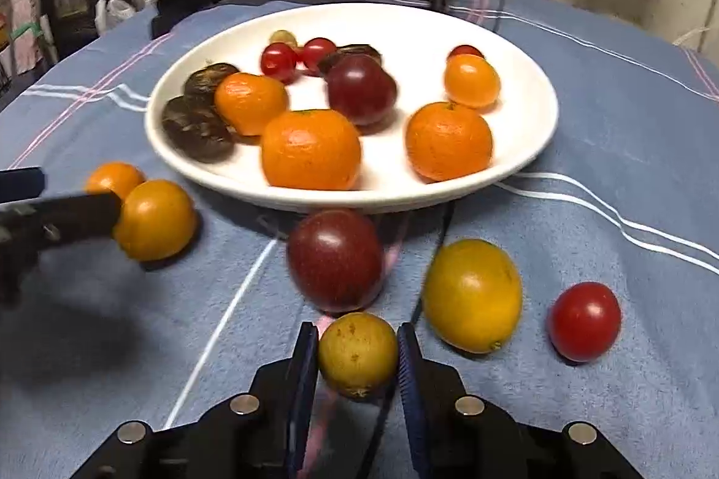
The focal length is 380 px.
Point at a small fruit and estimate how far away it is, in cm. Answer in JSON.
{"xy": [357, 355], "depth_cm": 10.6}
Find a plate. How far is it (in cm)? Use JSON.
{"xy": [534, 97], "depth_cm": 20.6}
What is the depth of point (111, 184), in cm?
16.1
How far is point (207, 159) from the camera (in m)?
0.189
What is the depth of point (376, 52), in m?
0.220
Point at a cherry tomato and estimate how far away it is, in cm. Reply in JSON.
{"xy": [584, 321], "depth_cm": 11.7}
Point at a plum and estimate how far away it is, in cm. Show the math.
Location: (336, 260)
Edge pixels: (290, 273), (384, 249)
Apparent size = sqrt((384 - 290)^2 + (273 - 249)^2) = 97 px
Physical size ≈ 3.5 cm
Distance = focal length * physical size / apparent size = 380 * 3.5 / 97 = 13.7 cm
